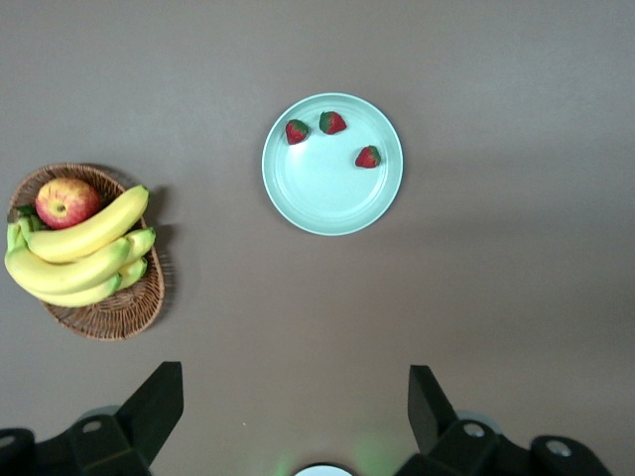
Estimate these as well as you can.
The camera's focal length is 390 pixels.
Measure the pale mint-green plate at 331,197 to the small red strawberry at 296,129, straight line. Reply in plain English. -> Straight-line distance, the pale mint-green plate at 331,197 to the small red strawberry at 296,129: 113 mm.
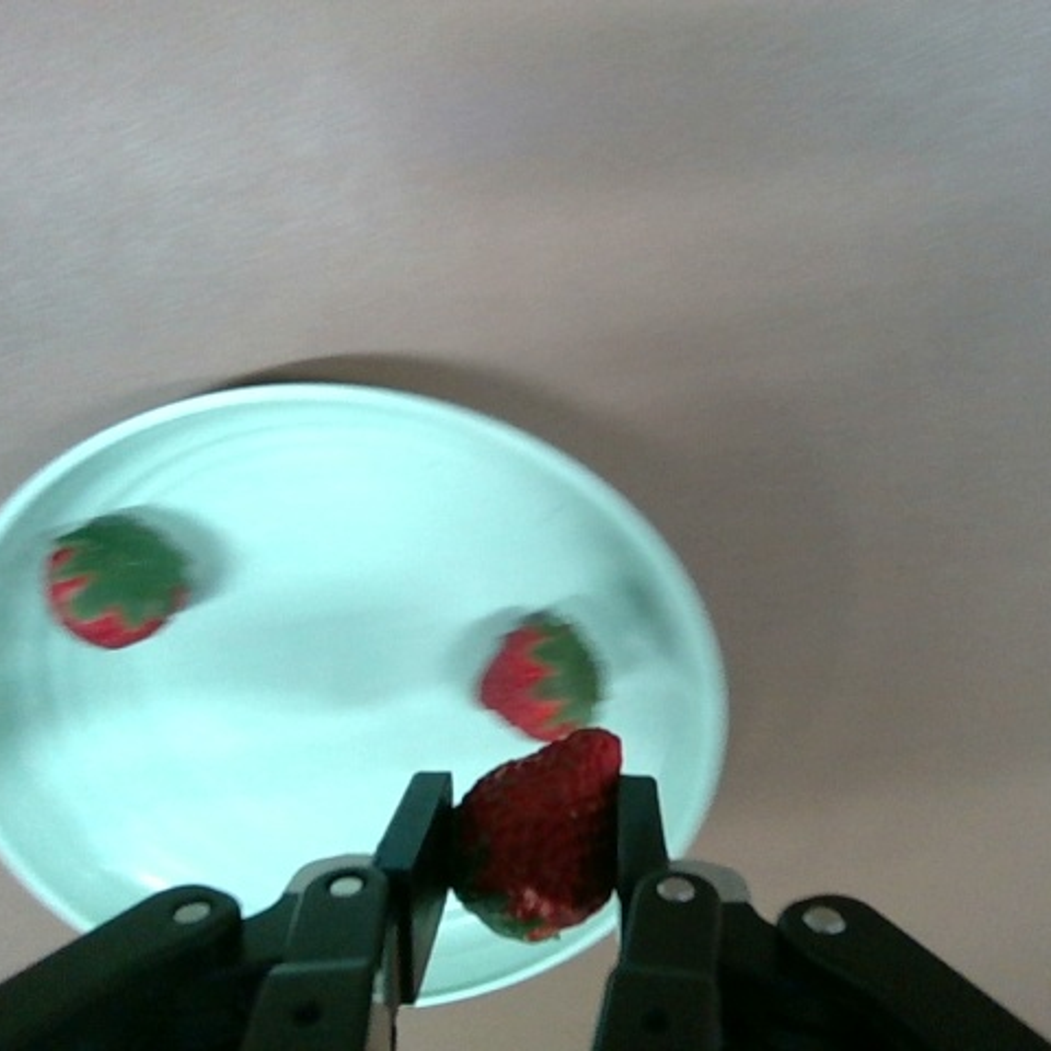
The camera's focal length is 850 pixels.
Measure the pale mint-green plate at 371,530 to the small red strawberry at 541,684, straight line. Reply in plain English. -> Straight-line distance, the pale mint-green plate at 371,530 to the small red strawberry at 541,684: 59 mm.
